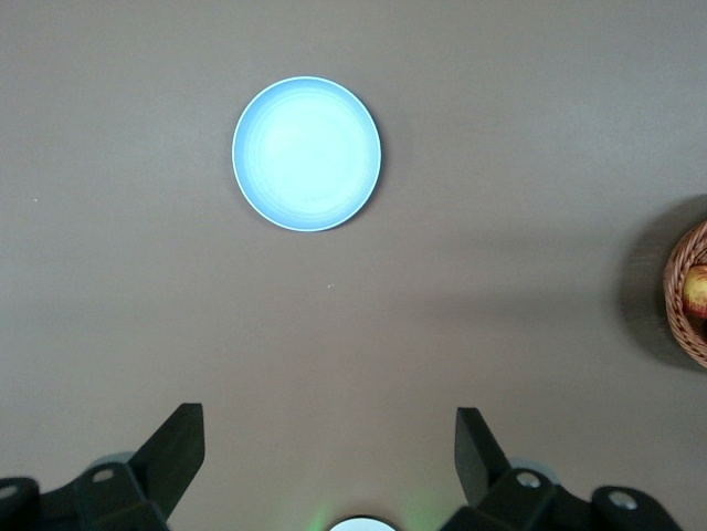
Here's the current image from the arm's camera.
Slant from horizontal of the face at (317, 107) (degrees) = 6
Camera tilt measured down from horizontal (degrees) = 78
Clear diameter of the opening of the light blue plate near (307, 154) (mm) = 186
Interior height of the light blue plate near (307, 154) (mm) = 17
